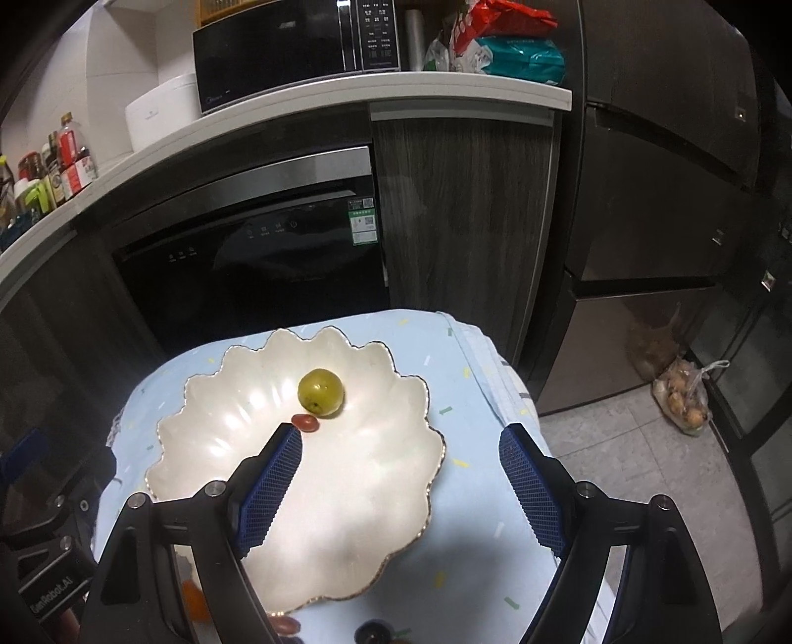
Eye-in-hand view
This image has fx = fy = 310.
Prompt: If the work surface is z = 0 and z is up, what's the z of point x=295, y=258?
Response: 31 millimetres

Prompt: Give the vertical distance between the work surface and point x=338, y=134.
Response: 237 millimetres

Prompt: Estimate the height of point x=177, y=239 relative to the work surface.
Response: 134 millimetres

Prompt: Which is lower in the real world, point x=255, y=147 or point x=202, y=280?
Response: Point x=202, y=280

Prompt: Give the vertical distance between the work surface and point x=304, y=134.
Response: 249 millimetres

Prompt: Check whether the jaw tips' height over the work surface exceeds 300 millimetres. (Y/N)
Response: N

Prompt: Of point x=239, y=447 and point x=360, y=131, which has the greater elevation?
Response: Point x=360, y=131

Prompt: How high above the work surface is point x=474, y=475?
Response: 0 millimetres

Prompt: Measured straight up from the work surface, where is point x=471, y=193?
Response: 112 millimetres

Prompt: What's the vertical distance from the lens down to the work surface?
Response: 275 millimetres

